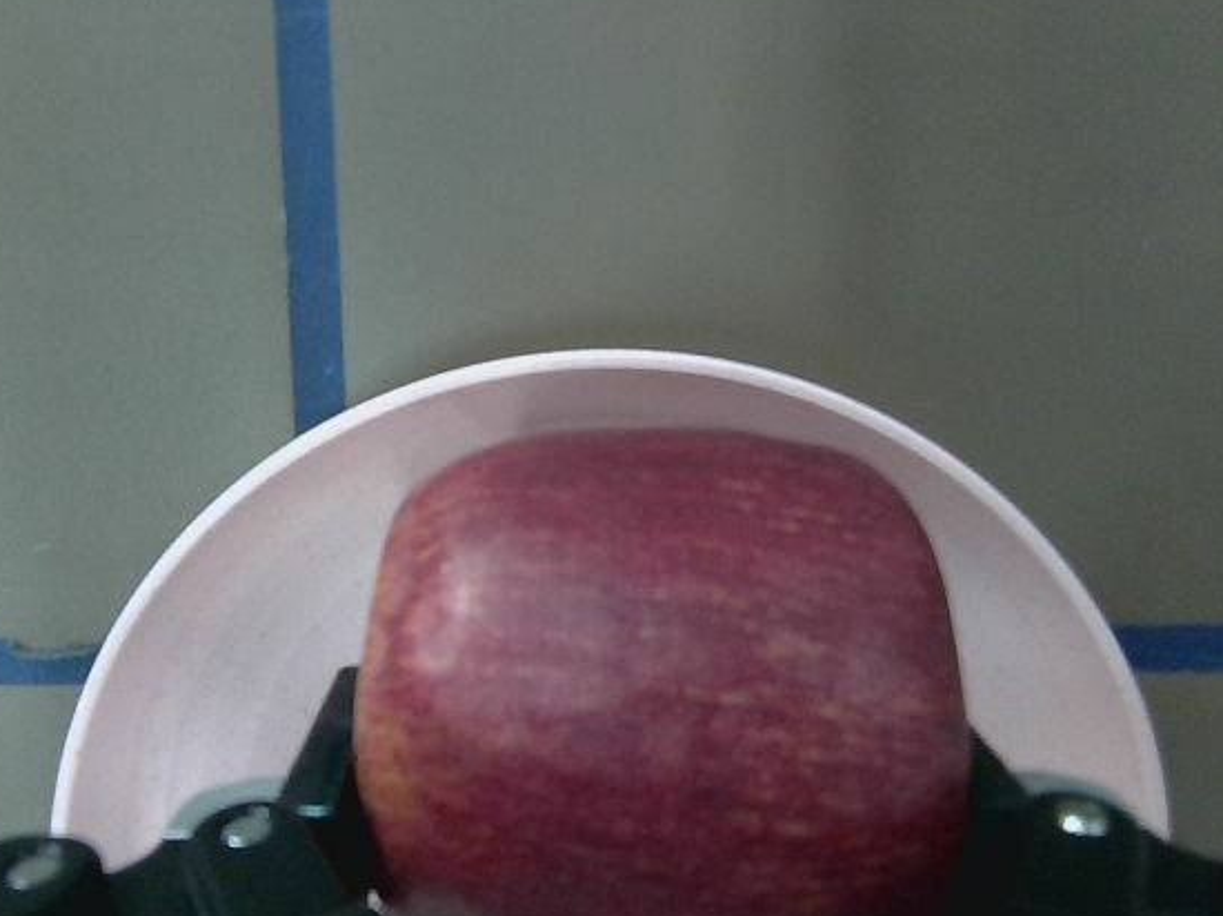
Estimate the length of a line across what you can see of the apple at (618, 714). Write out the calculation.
Actual size: about 6.8 cm
Endpoints: (356, 714), (963, 714)
Size in the image = 963 - 356 = 607 px
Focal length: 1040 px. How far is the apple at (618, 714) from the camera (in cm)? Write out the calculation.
Depth = focal length * actual size / size in the image = 1040 * 6.8 / 607 = 11.7 cm
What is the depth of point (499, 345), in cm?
19.8
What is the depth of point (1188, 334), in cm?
19.6
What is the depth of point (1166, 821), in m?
0.183
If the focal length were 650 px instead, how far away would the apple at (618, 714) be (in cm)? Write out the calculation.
Depth = focal length * actual size / size in the image = 650 * 6.8 / 607 = 7.3 cm
